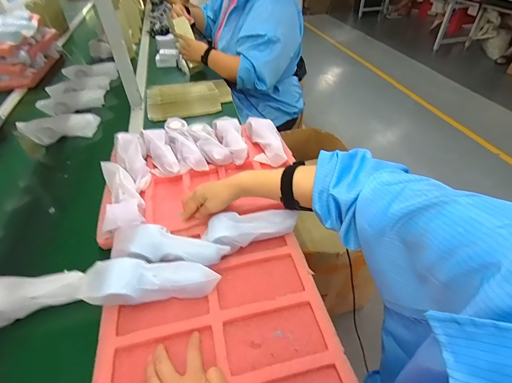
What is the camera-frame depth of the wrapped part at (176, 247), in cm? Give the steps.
Opposite edges: (114, 238), (230, 251)
Real size parallel to the image plane ≈ 19.9 cm
Size in pixels = √((230 - 114)² + (251 - 238)²) = 117 px
Focal length ≈ 290 px
Depth = focal length · real size / size in pixels = 290 · 19.9 / 117 = 49.3 cm
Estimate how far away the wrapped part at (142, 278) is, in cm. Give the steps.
Opposite edges: (85, 279), (220, 279)
Real size parallel to the image plane ≈ 21.2 cm
Size in pixels = 220 - 85 = 135 px
Depth = focal length · real size / size in pixels = 290 · 21.2 / 135 = 45.5 cm
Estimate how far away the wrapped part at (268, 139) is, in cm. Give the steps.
Opposite edges: (258, 117), (273, 167)
Real size parallel to the image plane ≈ 12.9 cm
Size in pixels = √((273 - 258)² + (167 - 117)²) = 52 px
Depth = focal length · real size / size in pixels = 290 · 12.9 / 52 = 71.9 cm
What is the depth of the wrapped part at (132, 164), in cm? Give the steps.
Opposite edges: (125, 131), (139, 192)
Real size parallel to the image plane ≈ 14.4 cm
Size in pixels = √((139 - 125)² + (192 - 131)²) = 63 px
Depth = focal length · real size / size in pixels = 290 · 14.4 / 63 = 66.3 cm
